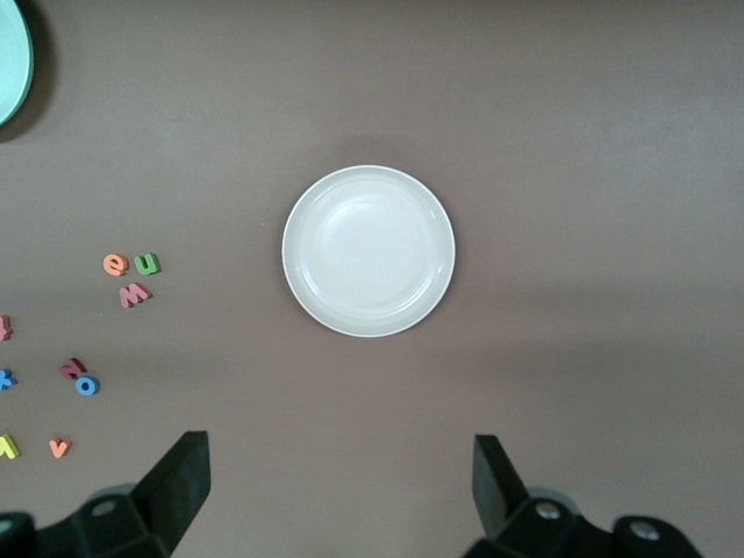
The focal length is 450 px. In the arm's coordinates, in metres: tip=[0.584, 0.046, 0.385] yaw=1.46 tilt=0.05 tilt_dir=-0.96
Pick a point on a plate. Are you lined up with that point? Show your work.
Plate: pixel (367, 243)
Going straight down, the gripper lands at: (375, 281)
Gap right in the picture ~ -0.009 m
Gap up in the picture ~ 0.046 m
Picture right, in the arm's axes = (cos(yaw), sin(yaw)) = (cos(1.46), sin(1.46)) = (0.111, 0.994)
Picture up, in the arm's axes = (-sin(yaw), cos(yaw)) = (-0.994, 0.111)
Move = gap right * picture right + gap up * picture up = -0.009 * (0.111, 0.994) + 0.046 * (-0.994, 0.111) = (-0.047, -0.004) m
Target = tip + move = (0.584, 0.046) + (-0.047, -0.004) = (0.537, 0.042) m
Length of the move = sqrt((-0.047)**2 + (-0.004)**2) = 0.047 m
Lined up (within 0.02 m)? 0.047 >= 0.02, so no
